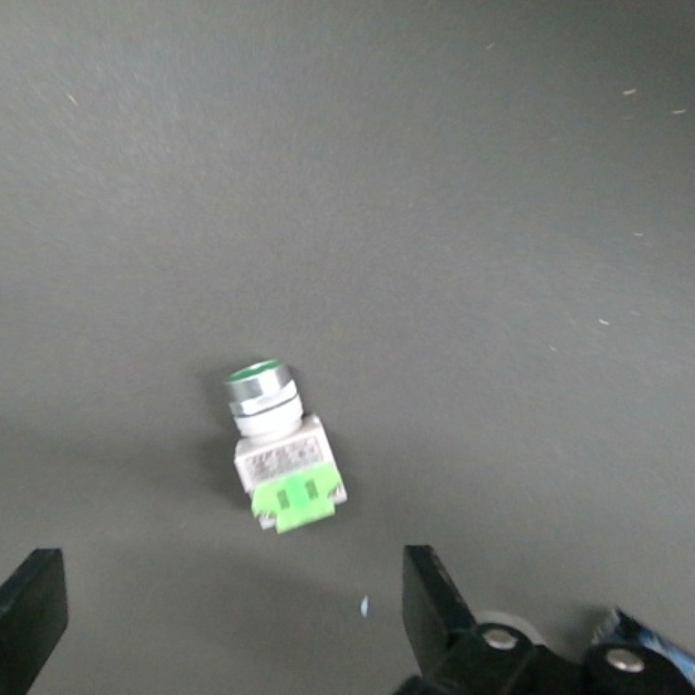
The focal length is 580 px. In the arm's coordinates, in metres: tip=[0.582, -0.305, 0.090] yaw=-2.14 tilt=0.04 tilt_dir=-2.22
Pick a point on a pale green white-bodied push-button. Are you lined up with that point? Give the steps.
Pale green white-bodied push-button: at (277, 448)
Where the gripper would land: (242, 488)
Gap right in the image ≈ 0.015 m
Gap up in the image ≈ 0.024 m
Image right, in the arm's axes = (cos(yaw), sin(yaw)) = (cos(-2.14), sin(-2.14)) = (-0.539, -0.842)
Image up, in the arm's axes = (-sin(yaw), cos(yaw)) = (0.842, -0.539)
Move = gap right × image right + gap up × image up = 0.015 × (-0.539, -0.842) + 0.024 × (0.842, -0.539) = (0.012, -0.026) m
Goal = tip + move = (0.582, -0.305) + (0.012, -0.026) = (0.594, -0.331) m
Length of the move = √(0.012² + (-0.026)²) = 0.029 m
Lined up (within 0.02 m)? 0.029 ≥ 0.02, so no
